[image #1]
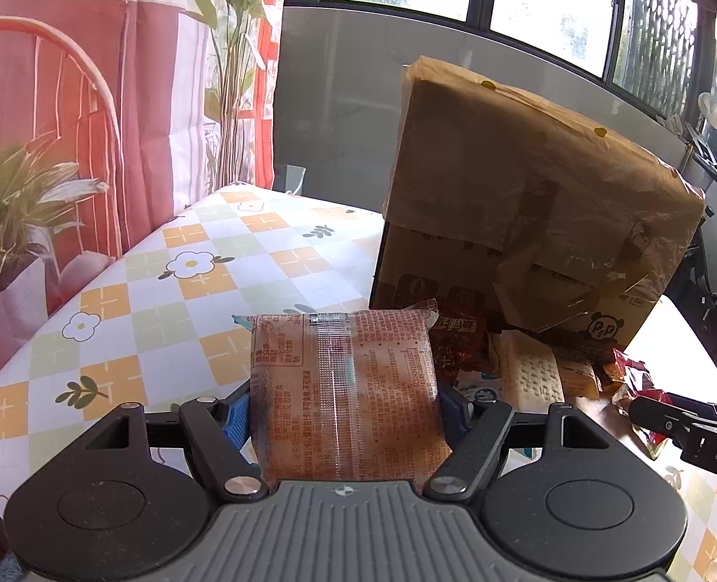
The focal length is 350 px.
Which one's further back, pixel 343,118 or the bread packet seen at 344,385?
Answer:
pixel 343,118
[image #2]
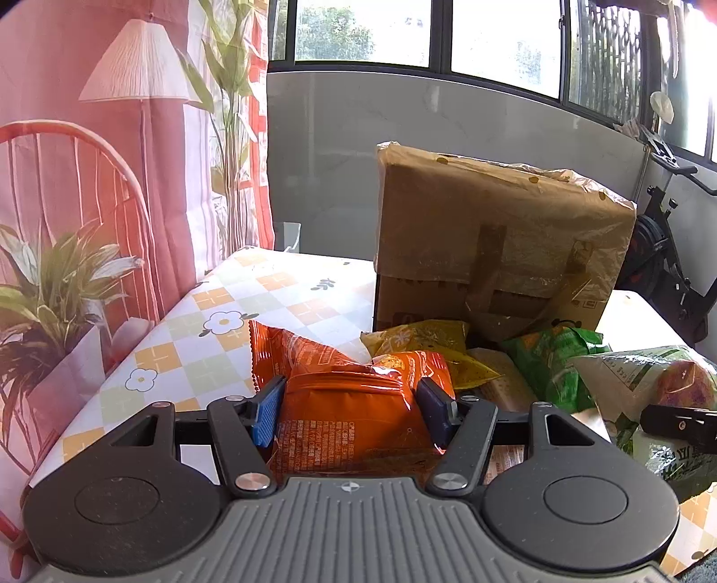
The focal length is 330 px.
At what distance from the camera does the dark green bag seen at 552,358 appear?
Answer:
266 millimeters
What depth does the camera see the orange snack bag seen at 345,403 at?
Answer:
120 millimeters
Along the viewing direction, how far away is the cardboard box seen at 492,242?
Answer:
312 millimeters
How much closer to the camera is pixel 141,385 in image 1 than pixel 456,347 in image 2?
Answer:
80 millimeters
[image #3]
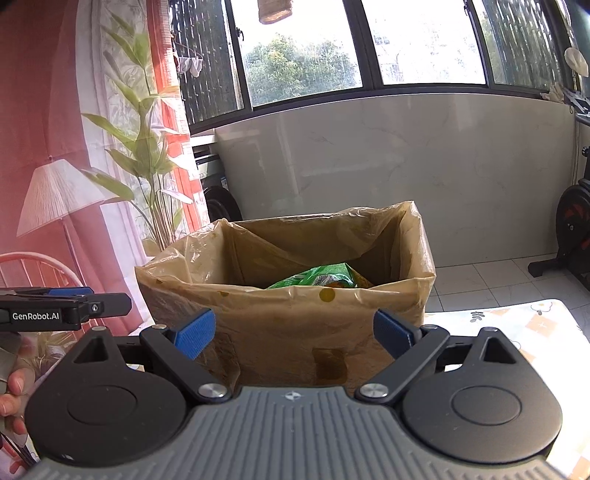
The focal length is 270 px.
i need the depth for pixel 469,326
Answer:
389 millimeters
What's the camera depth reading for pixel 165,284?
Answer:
252 millimeters
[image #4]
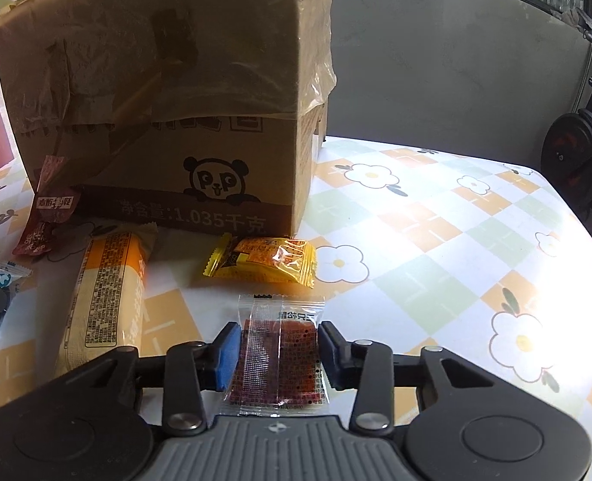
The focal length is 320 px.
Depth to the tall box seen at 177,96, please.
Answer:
167 millimeters
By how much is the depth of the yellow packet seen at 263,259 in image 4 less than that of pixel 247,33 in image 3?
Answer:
1092 millimeters
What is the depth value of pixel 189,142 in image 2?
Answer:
466 millimeters
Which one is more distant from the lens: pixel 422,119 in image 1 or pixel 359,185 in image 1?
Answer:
pixel 359,185 in image 1
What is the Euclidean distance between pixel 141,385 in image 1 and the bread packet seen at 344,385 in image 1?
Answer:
187 millimeters
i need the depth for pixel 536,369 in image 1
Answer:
233 millimeters
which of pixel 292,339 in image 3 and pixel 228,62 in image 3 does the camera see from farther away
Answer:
pixel 228,62 in image 3
